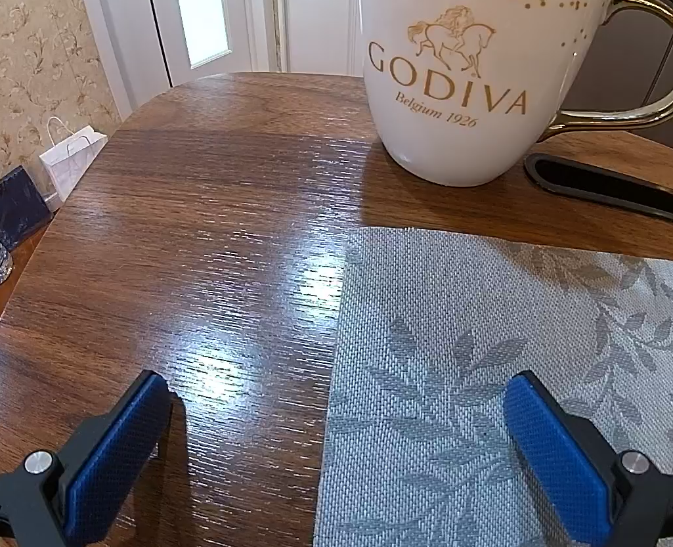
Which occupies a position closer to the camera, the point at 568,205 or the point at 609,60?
the point at 568,205

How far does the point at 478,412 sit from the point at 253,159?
0.425 feet

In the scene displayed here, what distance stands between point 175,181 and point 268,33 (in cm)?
149.4

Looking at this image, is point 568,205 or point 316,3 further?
point 316,3

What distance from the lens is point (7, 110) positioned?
3.015 ft

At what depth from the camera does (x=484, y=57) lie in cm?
9.4

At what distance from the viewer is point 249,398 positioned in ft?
0.353

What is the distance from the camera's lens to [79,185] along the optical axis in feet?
0.517

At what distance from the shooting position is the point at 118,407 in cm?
8.1

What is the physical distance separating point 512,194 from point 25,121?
149.4 centimetres

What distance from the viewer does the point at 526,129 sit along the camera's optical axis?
11.8 centimetres

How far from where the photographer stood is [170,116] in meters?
0.186

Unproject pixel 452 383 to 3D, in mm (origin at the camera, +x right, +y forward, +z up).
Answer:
(33, 110, -32)

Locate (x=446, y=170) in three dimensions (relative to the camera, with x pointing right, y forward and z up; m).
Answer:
(0.041, 0.142, 0.038)

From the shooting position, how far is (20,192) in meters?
1.114

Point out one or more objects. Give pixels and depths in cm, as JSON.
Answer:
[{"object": "grey leaf-patterned placemat", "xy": [568, 365], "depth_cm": 11.2}, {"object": "white Godiva mug", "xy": [478, 36], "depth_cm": 8.9}, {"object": "wooden counter", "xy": [222, 233], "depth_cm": 14.1}]

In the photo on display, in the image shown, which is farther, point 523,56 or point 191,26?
point 191,26

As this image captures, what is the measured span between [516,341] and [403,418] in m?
0.044
